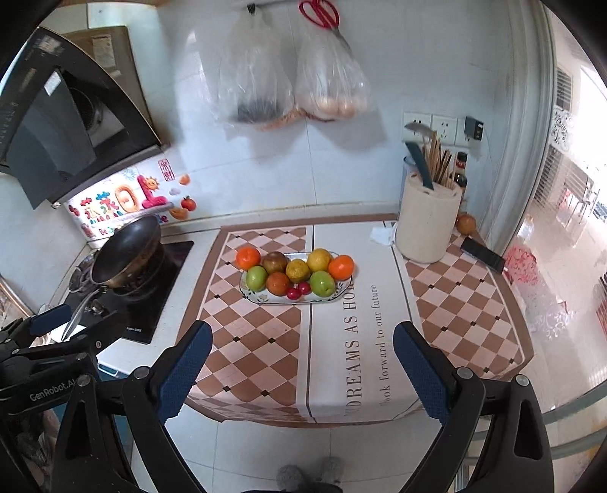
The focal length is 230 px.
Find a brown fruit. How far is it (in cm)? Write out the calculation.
Location: (277, 283)
Opposite edges: (268, 277), (288, 290)
Size in pixels = √((288 - 268)² + (290 - 277)²) = 24 px
Physical size ≈ 5.5 cm
Depth = focal length · physical size / size in pixels = 230 · 5.5 / 24 = 52.7 cm
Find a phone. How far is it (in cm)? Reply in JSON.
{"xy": [470, 247], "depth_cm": 57.4}
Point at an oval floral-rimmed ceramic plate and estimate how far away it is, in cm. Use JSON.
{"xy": [264, 297], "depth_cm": 56.1}
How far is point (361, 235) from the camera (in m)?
0.68
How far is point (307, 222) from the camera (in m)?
0.76
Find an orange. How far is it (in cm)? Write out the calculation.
Location: (342, 266)
Opposite edges: (330, 275), (353, 260)
Size in pixels = √((353 - 330)² + (275 - 260)²) = 27 px
Physical size ≈ 6.1 cm
Depth = focal length · physical size / size in pixels = 230 · 6.1 / 27 = 52.0 cm
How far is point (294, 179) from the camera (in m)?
0.69
